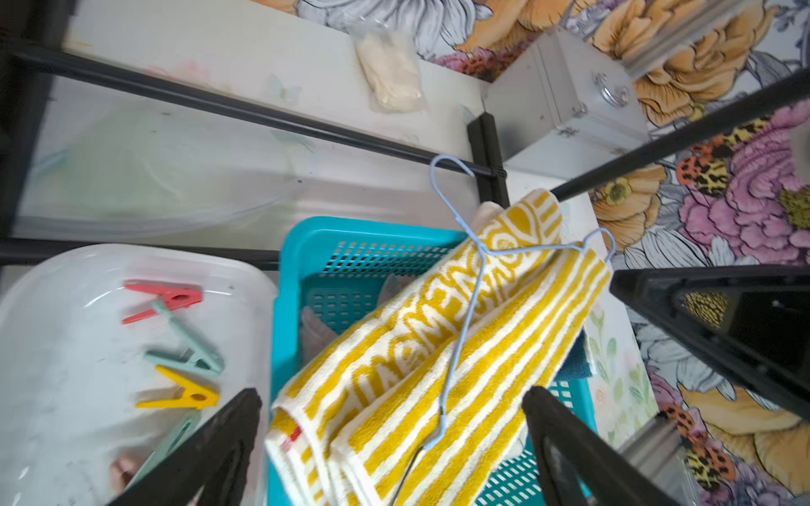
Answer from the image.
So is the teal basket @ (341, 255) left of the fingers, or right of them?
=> left
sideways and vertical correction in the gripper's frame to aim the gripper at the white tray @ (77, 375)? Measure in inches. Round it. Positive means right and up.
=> [-10, -4]
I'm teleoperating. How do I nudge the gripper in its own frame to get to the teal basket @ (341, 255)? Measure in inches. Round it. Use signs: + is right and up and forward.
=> [-2, -2, 7]
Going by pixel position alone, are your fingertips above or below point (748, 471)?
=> above
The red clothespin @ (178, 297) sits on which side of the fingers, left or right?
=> left
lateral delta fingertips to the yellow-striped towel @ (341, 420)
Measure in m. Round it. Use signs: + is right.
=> -0.04
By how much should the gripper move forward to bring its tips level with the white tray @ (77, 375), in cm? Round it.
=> 9
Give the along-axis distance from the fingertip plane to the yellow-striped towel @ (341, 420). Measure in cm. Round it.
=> 6
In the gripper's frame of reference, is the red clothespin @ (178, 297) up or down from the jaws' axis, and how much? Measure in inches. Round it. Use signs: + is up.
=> -3
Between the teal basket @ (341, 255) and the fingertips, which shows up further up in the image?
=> the teal basket @ (341, 255)
